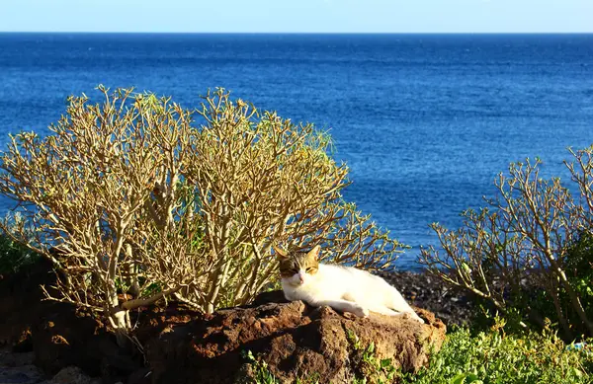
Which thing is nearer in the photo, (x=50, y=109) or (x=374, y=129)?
(x=374, y=129)

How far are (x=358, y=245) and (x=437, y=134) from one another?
109 feet

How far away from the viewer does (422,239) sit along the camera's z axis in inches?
861

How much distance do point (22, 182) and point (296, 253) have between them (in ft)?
10.3

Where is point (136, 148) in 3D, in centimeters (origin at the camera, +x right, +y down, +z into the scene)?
(-153, -42, 808)

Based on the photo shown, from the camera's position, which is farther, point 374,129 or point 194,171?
point 374,129

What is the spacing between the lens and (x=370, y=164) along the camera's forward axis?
32.1 metres

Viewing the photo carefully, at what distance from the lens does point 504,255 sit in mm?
10750

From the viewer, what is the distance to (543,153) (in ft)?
116

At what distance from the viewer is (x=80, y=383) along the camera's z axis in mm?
8039

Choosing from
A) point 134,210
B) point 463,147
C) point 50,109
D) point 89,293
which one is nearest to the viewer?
point 134,210

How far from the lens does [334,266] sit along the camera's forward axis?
7.24m

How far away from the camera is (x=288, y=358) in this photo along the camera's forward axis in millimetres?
5953

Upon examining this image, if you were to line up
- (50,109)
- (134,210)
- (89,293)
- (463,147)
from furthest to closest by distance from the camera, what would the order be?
(50,109)
(463,147)
(89,293)
(134,210)

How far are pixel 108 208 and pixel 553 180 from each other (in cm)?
588

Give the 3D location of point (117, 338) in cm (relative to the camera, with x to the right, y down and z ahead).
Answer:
(-175, 143, 826)

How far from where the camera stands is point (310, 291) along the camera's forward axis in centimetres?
674

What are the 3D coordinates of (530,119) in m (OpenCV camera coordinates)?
(13.37, -4.13, 48.31)

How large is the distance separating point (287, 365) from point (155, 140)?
288 centimetres

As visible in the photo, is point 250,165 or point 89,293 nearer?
point 250,165

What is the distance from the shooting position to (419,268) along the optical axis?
1811cm

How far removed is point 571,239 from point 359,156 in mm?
23101

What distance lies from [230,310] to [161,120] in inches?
101
